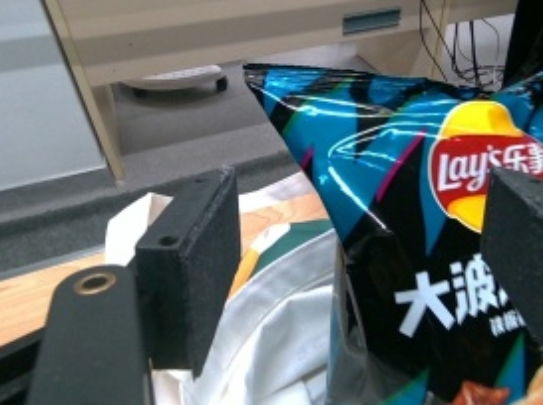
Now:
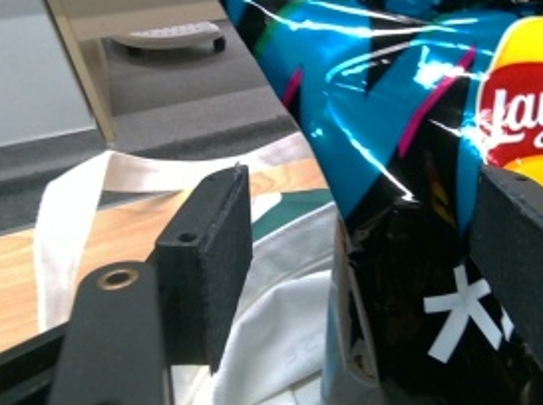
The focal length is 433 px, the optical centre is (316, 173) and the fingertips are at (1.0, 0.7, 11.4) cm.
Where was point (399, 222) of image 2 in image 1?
[377, 243]
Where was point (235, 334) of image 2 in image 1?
[258, 335]
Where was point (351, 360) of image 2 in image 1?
[349, 342]
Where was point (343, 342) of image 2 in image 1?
[343, 331]
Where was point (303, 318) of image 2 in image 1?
[311, 323]
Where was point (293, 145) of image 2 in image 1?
[297, 183]
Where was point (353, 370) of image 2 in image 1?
[350, 349]
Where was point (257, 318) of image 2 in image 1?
[275, 323]
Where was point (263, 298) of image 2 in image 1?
[278, 307]
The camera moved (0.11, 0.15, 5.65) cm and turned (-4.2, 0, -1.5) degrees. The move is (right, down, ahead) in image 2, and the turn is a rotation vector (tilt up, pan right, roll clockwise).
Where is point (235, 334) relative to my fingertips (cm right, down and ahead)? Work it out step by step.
In image 1: (258, 335)
Lens distortion: small
With the camera's turn undone = (258, 335) rotated by (4.2, 0, 1.5) degrees = (256, 298)
Shift in y = 298 − 334 = -36 px
Pixels from centre = 298 − 173 = 125 px
Depth = (focal length × move down − pixels from centre × move ahead) / shift = (433 × 0.15 − 125 × 5.65) / (-36) = (64.95 − 706.25) / (-36) = -641.3 / (-36) = 17.8 cm
Right of the camera = (x − centre x) × depth / focal length = (235 − 316) × 17.8 / 433 = -3.3 cm
Down from the camera = (y − centre y) × depth / focal length = (334 − 173) × 17.8 / 433 = 6.6 cm
From the fingertips = (right, down, depth) − fingertips = (-3.3, 6.6, 17.8) − (1.0, 0.7, 11.4) = (-4.3, 5.9, 6.4) cm
Between the fingers? no
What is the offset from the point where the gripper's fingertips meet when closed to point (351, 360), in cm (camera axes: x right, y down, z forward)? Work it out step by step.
In image 1: (349, 342)
Lens distortion: small
With the camera's turn undone = (349, 342) rotated by (4.2, 0, 1.5) degrees = (344, 307)
Shift in y = 307 − 360 = -53 px
Pixels from centre = 307 − 173 = 134 px
Depth = (focal length × move down − pixels from centre × move ahead) / shift = (433 × 0.15 − 134 × 5.65) / (-53) = (64.95 − 757.1) / (-53) = -692.15 / (-53) = 13.1 cm
Right of the camera = (x − centre x) × depth / focal length = (351 − 316) × 13.1 / 433 = 1.1 cm
Down from the camera = (y − centre y) × depth / focal length = (360 − 173) × 13.1 / 433 = 5.7 cm
From the fingertips = (right, down, depth) − fingertips = (1.1, 5.7, 13.1) − (1.0, 0.7, 11.4) = (0.1, 5.0, 1.7) cm
Between the fingers? no
